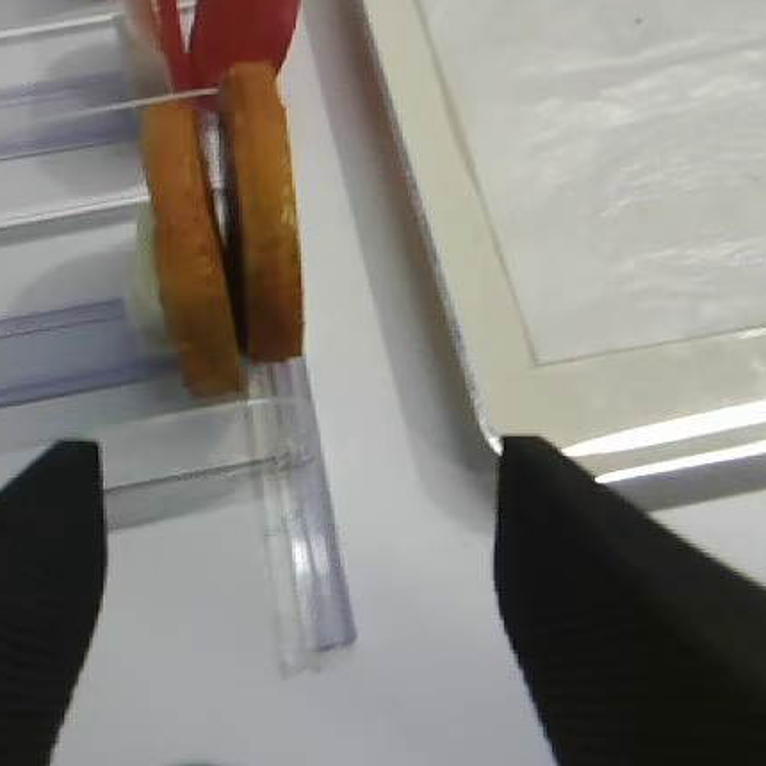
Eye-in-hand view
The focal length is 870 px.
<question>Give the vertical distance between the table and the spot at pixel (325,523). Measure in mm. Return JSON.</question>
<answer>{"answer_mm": 0}</answer>
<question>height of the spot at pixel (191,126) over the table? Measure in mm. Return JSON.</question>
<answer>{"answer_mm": 97}</answer>
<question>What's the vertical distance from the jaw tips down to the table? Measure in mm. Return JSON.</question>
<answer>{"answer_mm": 186}</answer>
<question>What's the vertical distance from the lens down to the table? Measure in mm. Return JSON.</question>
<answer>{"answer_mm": 306}</answer>
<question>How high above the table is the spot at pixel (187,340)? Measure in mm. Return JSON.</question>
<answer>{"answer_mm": 71}</answer>
